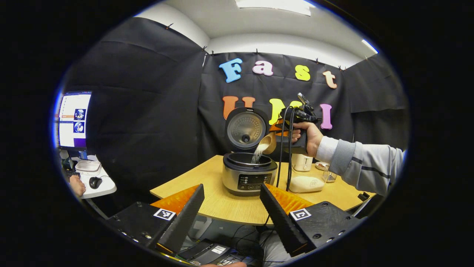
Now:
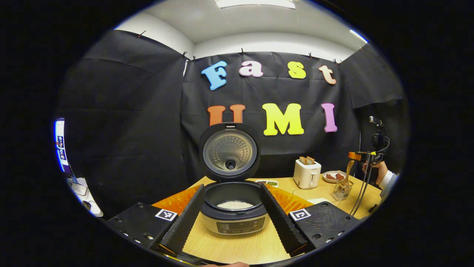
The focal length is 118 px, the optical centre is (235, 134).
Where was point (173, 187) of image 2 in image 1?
[183, 165]
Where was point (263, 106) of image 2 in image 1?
[270, 100]
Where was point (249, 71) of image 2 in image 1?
[261, 69]
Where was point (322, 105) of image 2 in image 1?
[320, 105]
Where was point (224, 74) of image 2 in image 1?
[239, 70]
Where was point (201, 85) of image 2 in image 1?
[218, 77]
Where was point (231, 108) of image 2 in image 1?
[243, 99]
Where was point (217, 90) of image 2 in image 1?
[232, 83]
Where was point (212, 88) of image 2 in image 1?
[227, 81]
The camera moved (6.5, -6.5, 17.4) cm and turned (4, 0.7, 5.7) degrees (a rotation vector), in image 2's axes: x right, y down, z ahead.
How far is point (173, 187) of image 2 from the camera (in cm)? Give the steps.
In image 1: (183, 165)
Lens distortion: too large to triangulate
Depth by eye ~ 81.7 cm
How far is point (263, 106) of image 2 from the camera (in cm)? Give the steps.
In image 1: (270, 100)
Lens distortion: too large to triangulate
Depth by eye ~ 91.6 cm
